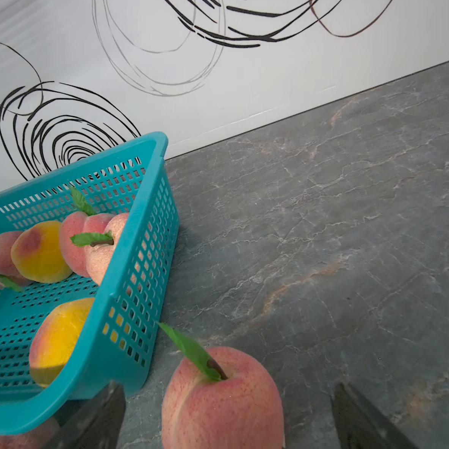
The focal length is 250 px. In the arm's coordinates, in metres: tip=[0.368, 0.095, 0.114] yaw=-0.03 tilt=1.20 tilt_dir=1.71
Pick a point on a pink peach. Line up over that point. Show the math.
Pink peach: at (222, 400)
Where the gripper would land: (281, 396)
Offset right in the image: about -0.025 m
Offset up in the image: about -0.004 m
Image right, in the arm's axes = (cos(yaw), sin(yaw)) = (cos(-0.03), sin(-0.03)) = (1.000, -0.030)
Image up, in the arm's axes = (-sin(yaw), cos(yaw)) = (0.030, 1.000)
Move = offset right * image right + offset up * image up = -0.025 * (1.000, -0.030) + (-0.004) * (0.030, 1.000) = (-0.025, -0.003) m
Goal = tip + move = (0.368, 0.095) + (-0.025, -0.003) = (0.343, 0.092) m
Distance to move = sqrt((-0.025)^2 + (-0.003)^2) = 0.025 m
Lined up before moving (within 0.02 m)? 0.025 >= 0.02, so no
